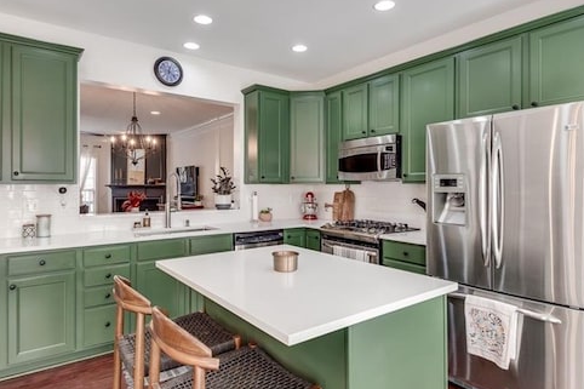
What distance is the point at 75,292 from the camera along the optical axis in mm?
2787

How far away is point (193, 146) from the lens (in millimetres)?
7731

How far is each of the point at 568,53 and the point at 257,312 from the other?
2.50 m

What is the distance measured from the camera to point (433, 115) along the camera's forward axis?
124 inches

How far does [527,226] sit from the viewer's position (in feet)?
6.95

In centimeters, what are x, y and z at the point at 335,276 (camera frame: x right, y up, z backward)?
(20, -39, -177)

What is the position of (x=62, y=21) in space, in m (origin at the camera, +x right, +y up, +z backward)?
(-1.91, 1.44, -2.97)

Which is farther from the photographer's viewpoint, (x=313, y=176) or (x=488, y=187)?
(x=313, y=176)

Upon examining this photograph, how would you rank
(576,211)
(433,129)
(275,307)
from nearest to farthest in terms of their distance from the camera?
(275,307)
(576,211)
(433,129)

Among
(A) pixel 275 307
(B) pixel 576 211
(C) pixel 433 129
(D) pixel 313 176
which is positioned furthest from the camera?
(D) pixel 313 176

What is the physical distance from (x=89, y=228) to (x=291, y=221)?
7.06 feet

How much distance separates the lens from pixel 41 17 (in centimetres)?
291

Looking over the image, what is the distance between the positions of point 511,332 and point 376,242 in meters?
1.21

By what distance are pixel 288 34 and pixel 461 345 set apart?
9.16 feet

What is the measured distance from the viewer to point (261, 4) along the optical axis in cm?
269

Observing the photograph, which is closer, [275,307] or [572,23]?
[275,307]

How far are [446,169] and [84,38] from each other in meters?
3.24

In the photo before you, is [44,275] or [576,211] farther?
[44,275]

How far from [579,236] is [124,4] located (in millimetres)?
3294

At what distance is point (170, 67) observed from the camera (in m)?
3.72

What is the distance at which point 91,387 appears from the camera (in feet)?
8.36

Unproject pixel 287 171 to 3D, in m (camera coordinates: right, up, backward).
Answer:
(-0.05, 0.28, -4.39)

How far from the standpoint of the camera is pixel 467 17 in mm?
2979
